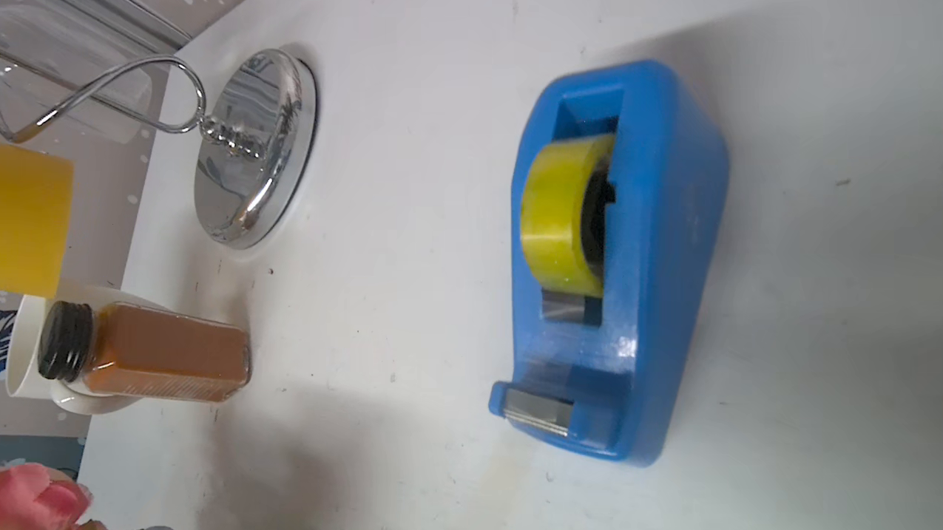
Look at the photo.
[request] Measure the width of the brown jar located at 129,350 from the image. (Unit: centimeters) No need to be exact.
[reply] 5
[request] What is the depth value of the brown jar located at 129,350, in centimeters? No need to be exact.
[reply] 29
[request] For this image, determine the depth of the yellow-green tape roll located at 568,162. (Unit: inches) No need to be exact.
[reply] 6
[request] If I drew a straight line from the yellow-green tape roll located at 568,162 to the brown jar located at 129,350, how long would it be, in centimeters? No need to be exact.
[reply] 28
